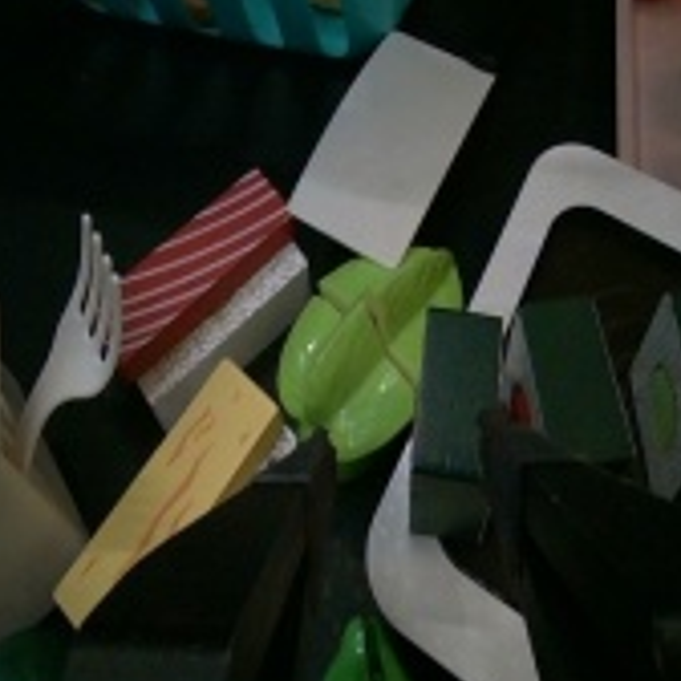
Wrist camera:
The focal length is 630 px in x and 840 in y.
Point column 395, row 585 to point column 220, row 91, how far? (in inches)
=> 8.3 in
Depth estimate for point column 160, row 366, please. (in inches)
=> 9.2 in
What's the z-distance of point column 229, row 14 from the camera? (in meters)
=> 0.306 m
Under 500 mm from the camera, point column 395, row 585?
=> yes
